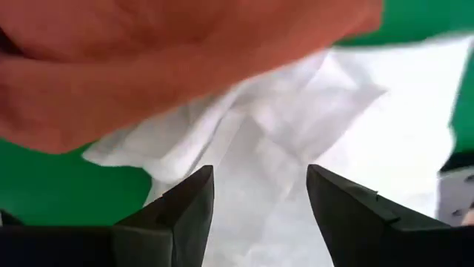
- end effector advance needed to reach the orange towel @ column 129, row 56: 11 mm
- left or right from the jaws to the orange towel: left
- vertical error from the gripper axis to the orange towel, wrist view: up 51 mm
